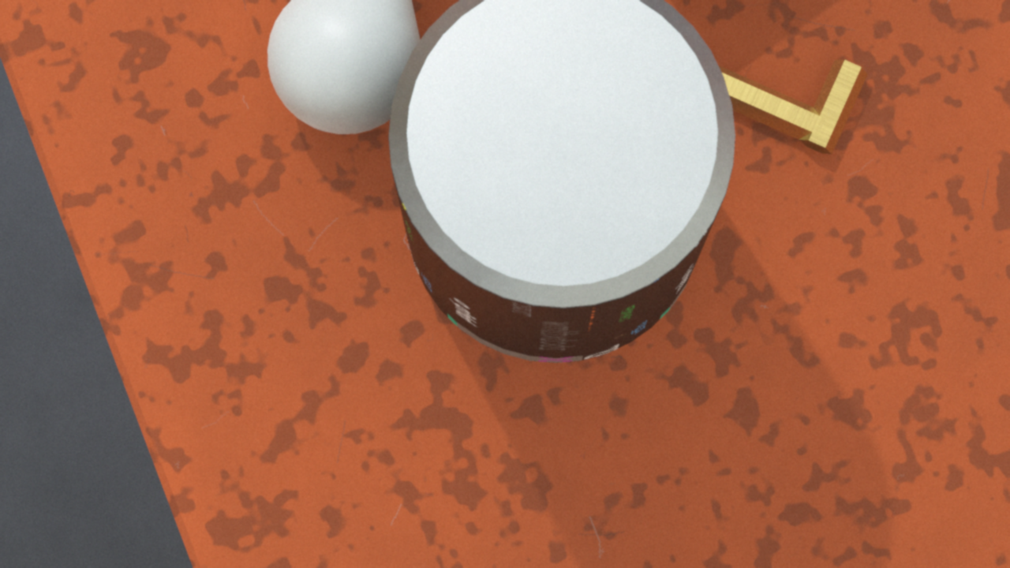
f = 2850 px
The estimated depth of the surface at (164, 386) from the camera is 70.8cm.
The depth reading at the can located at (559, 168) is 60.4cm.
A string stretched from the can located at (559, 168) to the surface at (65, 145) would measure 16.7cm.
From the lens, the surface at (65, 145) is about 71.7cm away.
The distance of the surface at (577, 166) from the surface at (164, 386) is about 15.3cm.
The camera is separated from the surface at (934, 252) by 71.3cm.
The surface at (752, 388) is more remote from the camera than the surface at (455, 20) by 9.9cm.
